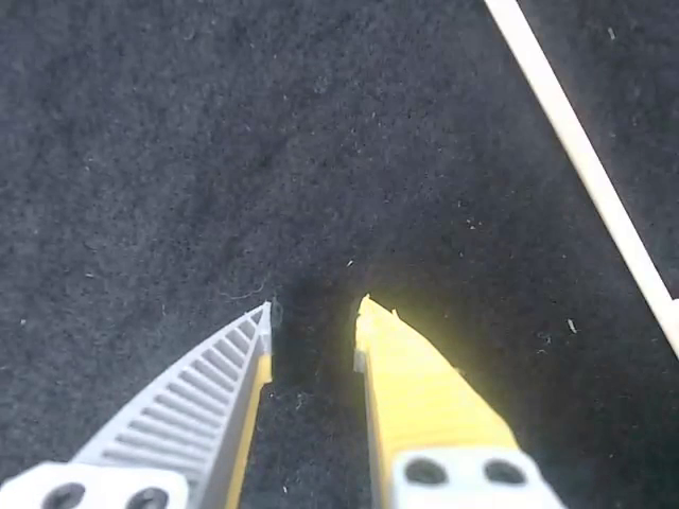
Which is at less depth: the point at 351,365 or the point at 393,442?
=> The point at 393,442
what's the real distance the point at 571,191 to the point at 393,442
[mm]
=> 92 mm
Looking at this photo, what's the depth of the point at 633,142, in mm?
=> 134 mm
